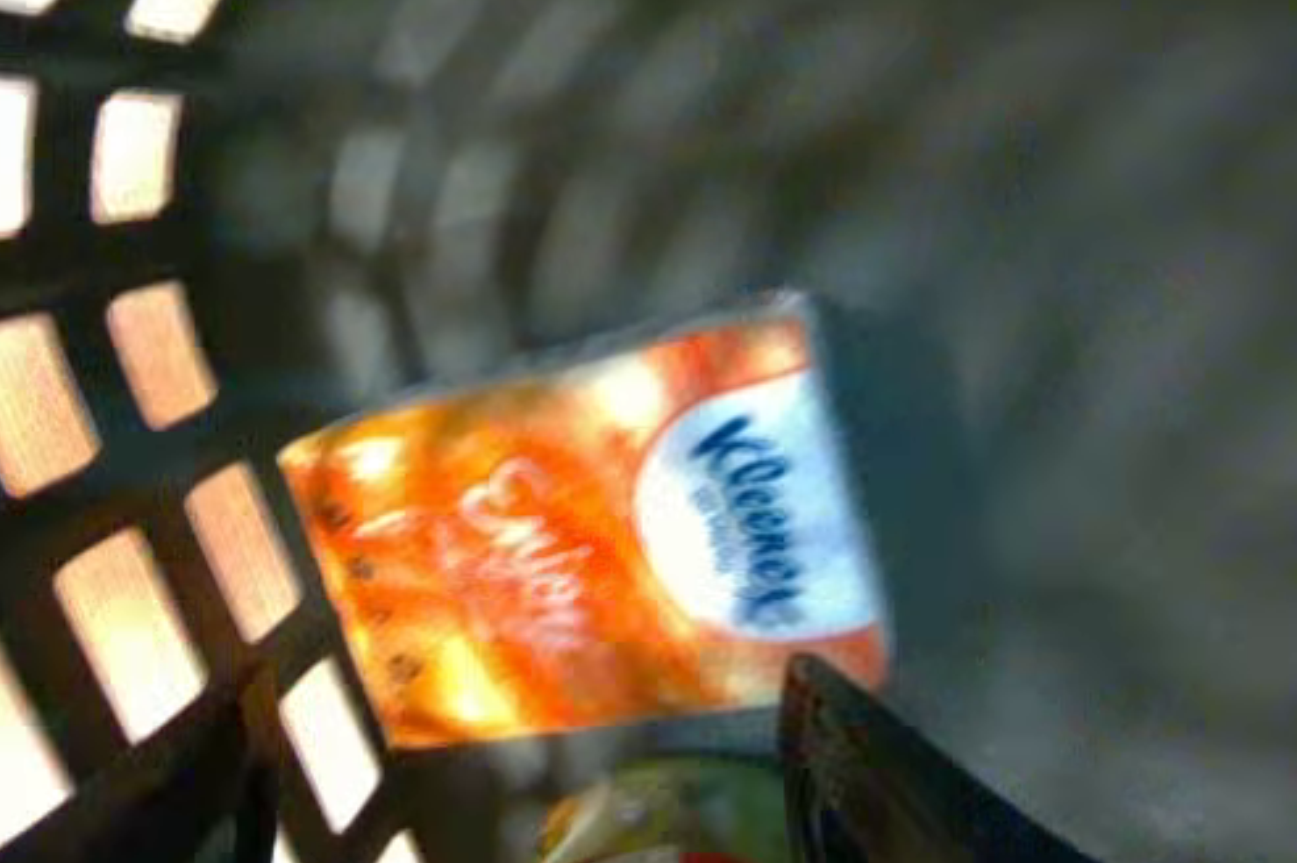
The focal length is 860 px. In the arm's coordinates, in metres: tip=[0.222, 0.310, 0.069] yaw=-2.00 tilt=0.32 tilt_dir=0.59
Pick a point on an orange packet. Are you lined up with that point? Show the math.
Orange packet: at (680, 506)
Going straight down, the gripper lands at: (576, 601)
Gap right in the image ≈ 0.013 m
Gap up in the image ≈ 0.015 m
Image right, in the arm's axes = (cos(yaw), sin(yaw)) = (cos(-2.00), sin(-2.00)) = (-0.416, -0.909)
Image up, in the arm's axes = (-sin(yaw), cos(yaw)) = (0.909, -0.416)
Move = gap right · image right + gap up · image up = 0.013 · (-0.416, -0.909) + 0.015 · (0.909, -0.416) = (0.008, -0.018) m
New position = tip + move = (0.222, 0.310) + (0.008, -0.018) = (0.230, 0.292) m
Distance to move = √(0.008² + (-0.018)²) = 0.01970 m
Lined up (within 0.02 m)? 0.01970 < 0.02, so yes
